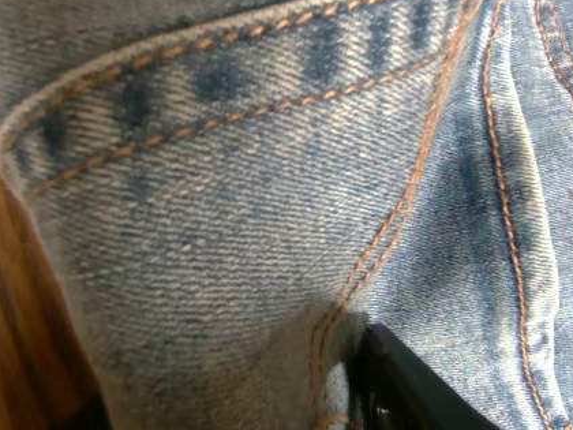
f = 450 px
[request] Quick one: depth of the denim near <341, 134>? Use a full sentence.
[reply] The estimated depth of the denim near <341, 134> from the camera is 8.1 cm.
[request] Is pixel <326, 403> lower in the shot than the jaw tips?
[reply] Yes.
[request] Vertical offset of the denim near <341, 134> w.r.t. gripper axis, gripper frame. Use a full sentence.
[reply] Measured in the wrist cam image, the denim near <341, 134>'s vertical distance from the end effector's aim line is 4.5 cm up.
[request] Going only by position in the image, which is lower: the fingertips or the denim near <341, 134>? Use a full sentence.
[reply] In the image, the fingertips appear lower than the denim near <341, 134>.
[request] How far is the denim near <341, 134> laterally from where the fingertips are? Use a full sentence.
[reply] Compared with the fingertips, the denim near <341, 134> sits off to the side by 1.1 cm right.
